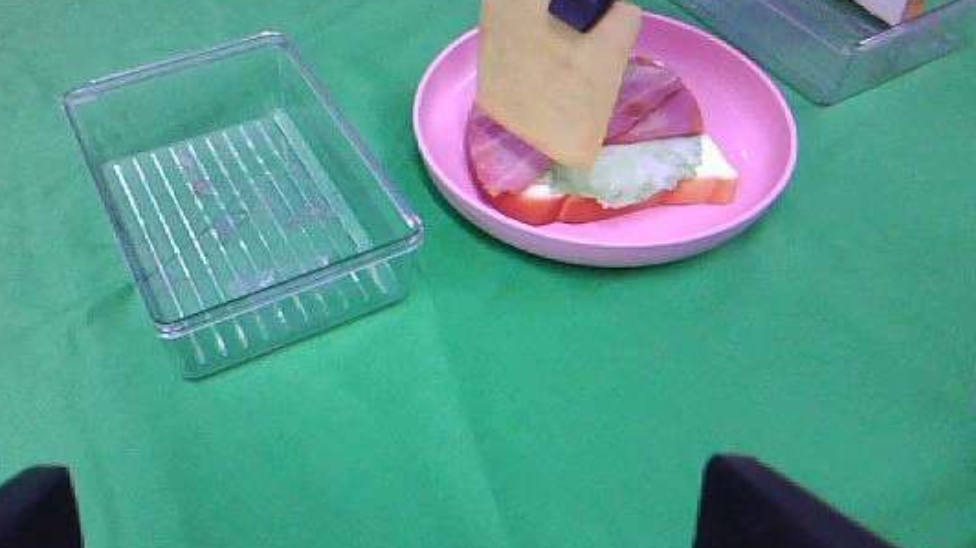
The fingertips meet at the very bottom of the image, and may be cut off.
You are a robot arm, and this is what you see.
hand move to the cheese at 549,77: 8.6 cm to the right, 1.0 cm up, 35.3 cm forward
